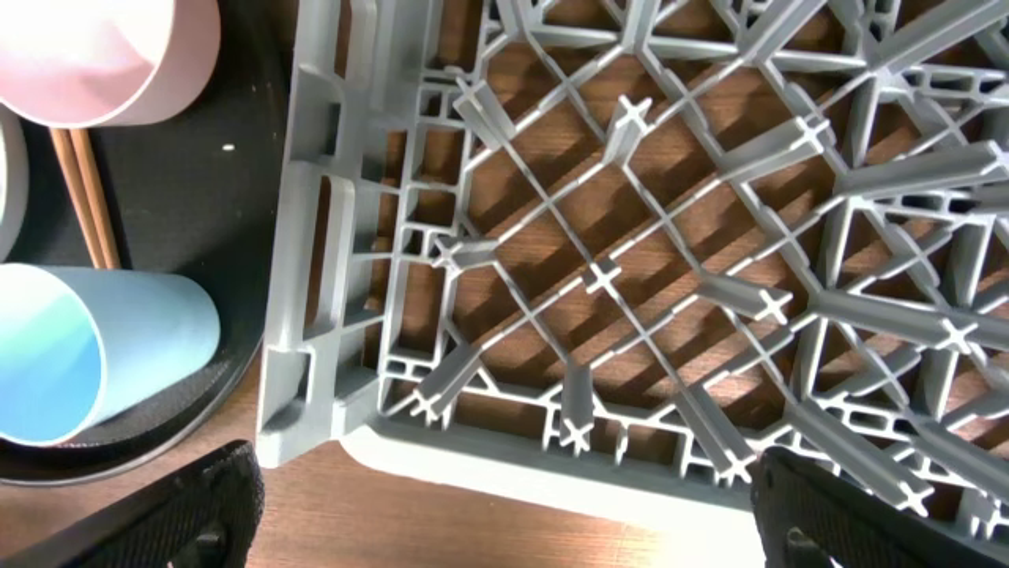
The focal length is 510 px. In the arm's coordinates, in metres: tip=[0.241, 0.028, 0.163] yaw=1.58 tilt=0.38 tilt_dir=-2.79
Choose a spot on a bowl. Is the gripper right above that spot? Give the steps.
Bowl: pixel (109, 57)
Going straight down, the gripper lands at: (546, 331)
Gap right in the image ≈ -0.246 m
Gap up in the image ≈ 0.147 m
Image right, in the arm's axes = (cos(yaw), sin(yaw)) = (cos(1.58), sin(1.58)) = (-0.009, 1.000)
Image up, in the arm's axes = (-sin(yaw), cos(yaw)) = (-1.000, -0.009)
Move = gap right × image right + gap up × image up = -0.246 × (-0.009, 1.000) + 0.147 × (-1.000, -0.009) = (-0.145, -0.247) m
Goal = tip + move = (0.241, 0.028) + (-0.145, -0.247) = (0.096, -0.219) m
Length of the move = √((-0.145)² + (-0.247)²) = 0.286 m
Lined up (within 0.02 m)? 0.286 ≥ 0.02, so no
